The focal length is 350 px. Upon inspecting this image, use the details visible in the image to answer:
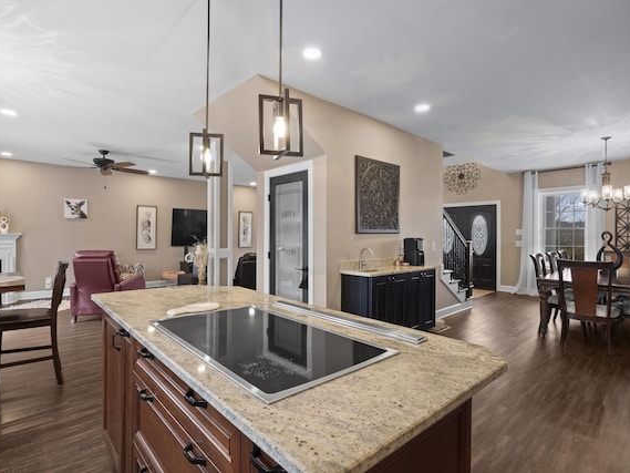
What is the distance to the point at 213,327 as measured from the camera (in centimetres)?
150

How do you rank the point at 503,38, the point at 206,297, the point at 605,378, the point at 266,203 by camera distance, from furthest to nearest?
the point at 266,203
the point at 605,378
the point at 503,38
the point at 206,297

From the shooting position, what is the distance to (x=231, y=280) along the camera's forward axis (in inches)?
254

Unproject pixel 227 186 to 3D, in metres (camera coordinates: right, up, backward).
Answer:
(-1.34, 0.76, -5.22)

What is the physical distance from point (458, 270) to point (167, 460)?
21.9 feet

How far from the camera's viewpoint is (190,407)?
1.07m

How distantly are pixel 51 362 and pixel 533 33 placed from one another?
5179 mm

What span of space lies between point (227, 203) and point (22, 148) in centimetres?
366

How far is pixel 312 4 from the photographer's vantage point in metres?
2.18

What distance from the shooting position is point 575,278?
12.8 ft

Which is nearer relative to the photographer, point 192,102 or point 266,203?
point 192,102

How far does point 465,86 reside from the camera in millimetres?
3436

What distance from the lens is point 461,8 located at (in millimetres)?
2248

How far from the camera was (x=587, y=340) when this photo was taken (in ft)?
14.2

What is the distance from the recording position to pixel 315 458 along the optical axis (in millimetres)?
639

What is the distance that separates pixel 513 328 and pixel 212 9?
5133 millimetres

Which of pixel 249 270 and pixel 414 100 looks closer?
pixel 414 100

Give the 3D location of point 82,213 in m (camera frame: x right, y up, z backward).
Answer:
(-4.80, 0.48, -6.98)

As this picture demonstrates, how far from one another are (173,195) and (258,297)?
7.03 metres

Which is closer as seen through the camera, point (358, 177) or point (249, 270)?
point (358, 177)

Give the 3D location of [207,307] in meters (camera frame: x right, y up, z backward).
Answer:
(-0.57, -0.37, -1.81)

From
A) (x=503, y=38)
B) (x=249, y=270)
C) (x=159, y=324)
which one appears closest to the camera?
(x=159, y=324)

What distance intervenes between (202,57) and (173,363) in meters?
2.60
